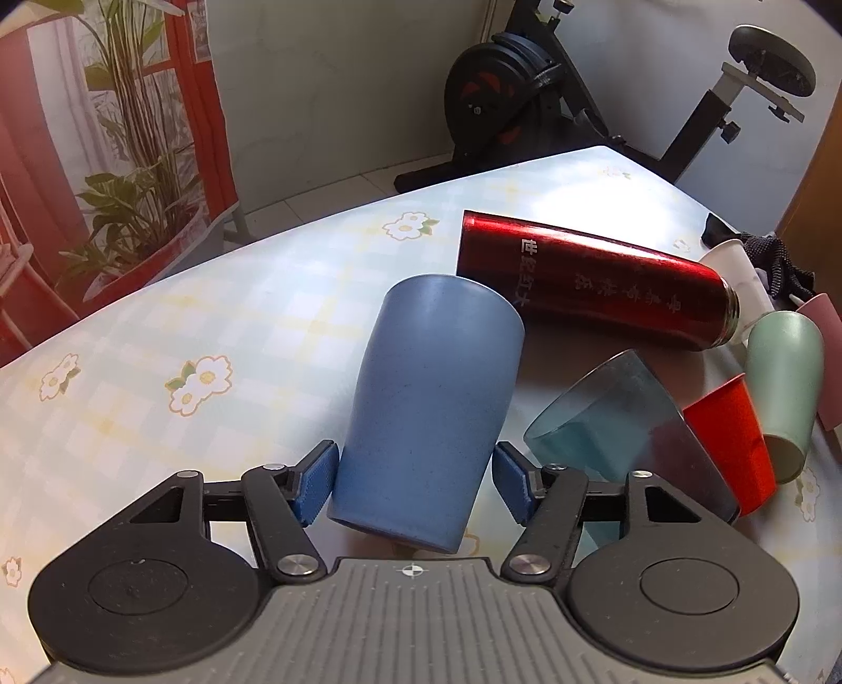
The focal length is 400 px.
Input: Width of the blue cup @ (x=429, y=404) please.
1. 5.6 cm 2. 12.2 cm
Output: 1
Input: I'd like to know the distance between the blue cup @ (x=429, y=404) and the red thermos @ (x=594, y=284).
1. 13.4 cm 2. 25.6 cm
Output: 1
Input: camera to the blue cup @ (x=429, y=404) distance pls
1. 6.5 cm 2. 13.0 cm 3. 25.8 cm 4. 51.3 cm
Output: 2
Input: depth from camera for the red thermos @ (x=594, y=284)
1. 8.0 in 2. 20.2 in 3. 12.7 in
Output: 1
